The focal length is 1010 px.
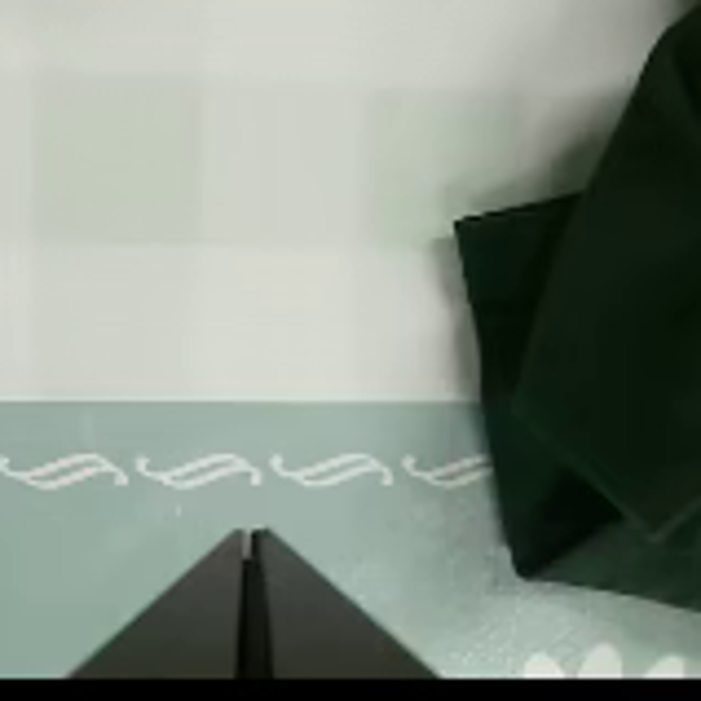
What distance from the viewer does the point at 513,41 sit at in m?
0.267

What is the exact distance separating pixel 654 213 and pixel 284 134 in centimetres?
9.2

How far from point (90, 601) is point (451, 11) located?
0.610 ft

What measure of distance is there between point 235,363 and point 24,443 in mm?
61

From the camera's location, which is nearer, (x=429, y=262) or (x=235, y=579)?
(x=235, y=579)

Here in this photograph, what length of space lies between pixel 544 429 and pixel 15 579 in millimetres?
148

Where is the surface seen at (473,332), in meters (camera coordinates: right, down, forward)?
(0.034, -0.005, 0.284)

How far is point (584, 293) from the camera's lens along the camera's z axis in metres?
0.255

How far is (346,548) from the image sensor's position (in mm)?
290

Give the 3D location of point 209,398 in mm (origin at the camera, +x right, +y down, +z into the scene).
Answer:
(-38, 13, 272)

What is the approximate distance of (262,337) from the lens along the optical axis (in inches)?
10.65

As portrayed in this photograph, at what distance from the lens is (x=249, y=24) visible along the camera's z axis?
0.823ft

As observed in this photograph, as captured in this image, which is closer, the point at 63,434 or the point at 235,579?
the point at 235,579

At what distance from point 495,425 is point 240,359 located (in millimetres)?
74

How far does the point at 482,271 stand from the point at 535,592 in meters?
0.100

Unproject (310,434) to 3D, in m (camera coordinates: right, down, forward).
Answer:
(-0.011, 0.023, 0.280)

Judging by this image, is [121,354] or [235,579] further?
[121,354]

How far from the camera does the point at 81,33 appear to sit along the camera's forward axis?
9.53 inches

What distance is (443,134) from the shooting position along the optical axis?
268mm

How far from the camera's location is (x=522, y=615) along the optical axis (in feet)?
1.005

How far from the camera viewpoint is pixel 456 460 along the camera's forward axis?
0.291m
